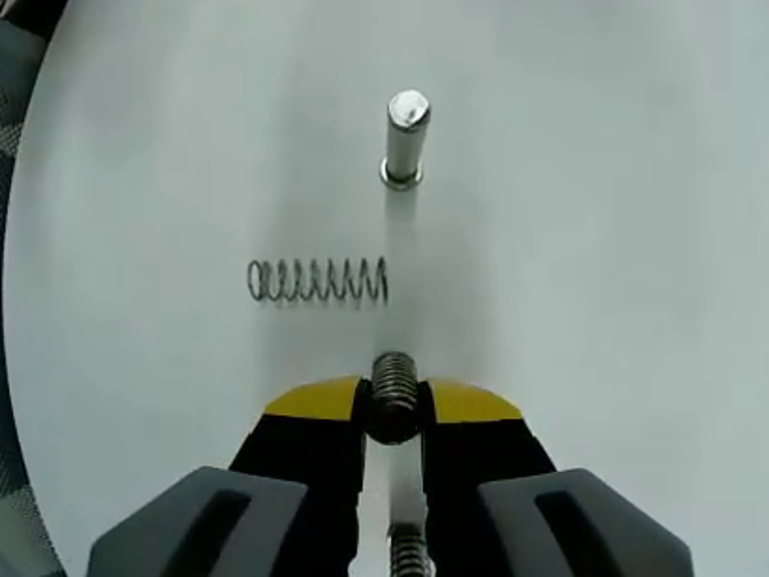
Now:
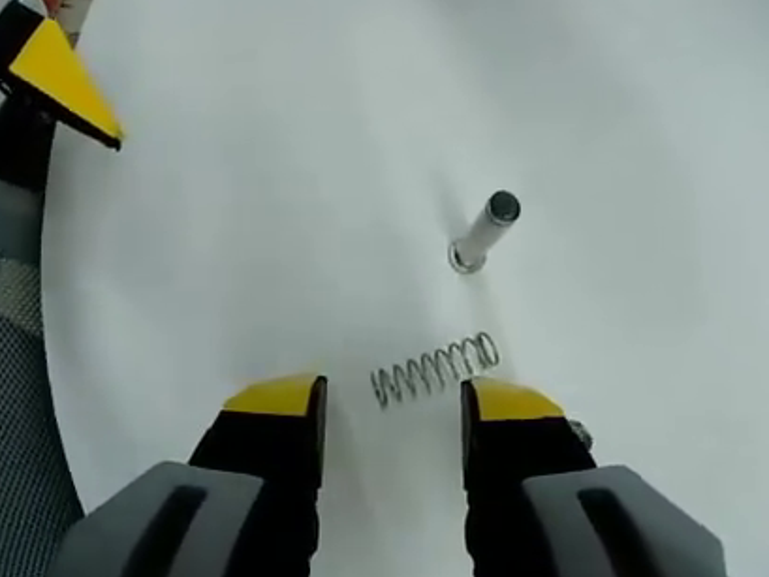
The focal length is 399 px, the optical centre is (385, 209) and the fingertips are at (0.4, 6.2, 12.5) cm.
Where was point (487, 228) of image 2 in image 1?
[397, 135]
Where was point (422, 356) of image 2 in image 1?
[311, 262]
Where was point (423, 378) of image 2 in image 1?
[308, 287]
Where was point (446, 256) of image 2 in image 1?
[380, 166]
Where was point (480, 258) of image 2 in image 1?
[405, 175]
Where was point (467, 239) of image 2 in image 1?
[388, 147]
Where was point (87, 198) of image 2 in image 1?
[84, 47]
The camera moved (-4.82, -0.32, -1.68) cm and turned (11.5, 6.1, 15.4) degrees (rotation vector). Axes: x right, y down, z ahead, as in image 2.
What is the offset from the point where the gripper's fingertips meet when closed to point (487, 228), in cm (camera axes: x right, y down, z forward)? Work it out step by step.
Match in image 1: (397, 135)
Lens distortion: small
Corrected for the turn = (397, 135) rotated by (-11.5, -6.1, -15.4) degrees = (346, 220)
Disparity in x = 346 - 487 = -141 px
Pixels from centre = 346 - 385 = -39 px
Depth = (focal length × move right - pixels from centre × move ahead) / disparity = (399 × (-4.82) - (-39) × (-1.68)) / (-141) = (-1923.18 - 65.52) / (-141) = -1988.7 / (-141) = 14.1 cm
Right of the camera = (x - centre x) × depth / focal length = (487 - 385) × 14.1 / 399 = 3.6 cm
Down from the camera = (y - centre y) × depth / focal length = (228 - 209) × 14.1 / 399 = 0.7 cm
Offset = (right, down, depth) - fingertips = (3.6, 0.7, 14.1) - (0.4, 6.2, 12.5) = (3.2, -5.5, 1.6) cm
Is that point where the fingertips would close? no
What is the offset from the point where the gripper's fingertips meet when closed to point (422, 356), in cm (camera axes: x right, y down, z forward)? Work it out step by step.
Match in image 1: (311, 262)
Lens distortion: small
Corrected for the turn = (311, 262) rotated by (-11.5, -6.1, -15.4) degrees = (291, 374)
Disparity in x = 291 - 422 = -131 px
Pixels from centre = 291 - 385 = -94 px
Depth = (focal length × move right - pixels from centre × move ahead) / disparity = (399 × (-4.82) - (-94) × (-1.68)) / (-131) = (-1923.18 - 157.92) / (-131) = -2081.1 / (-131) = 15.9 cm
Right of the camera ≈ 1.5 cm
Down from the camera ≈ 6.2 cm
Offset = (right, down, depth) - fingertips = (1.5, 6.2, 15.9) - (0.4, 6.2, 12.5) = (1.1, 0.0, 3.4) cm
Is that point where the fingertips would close? no
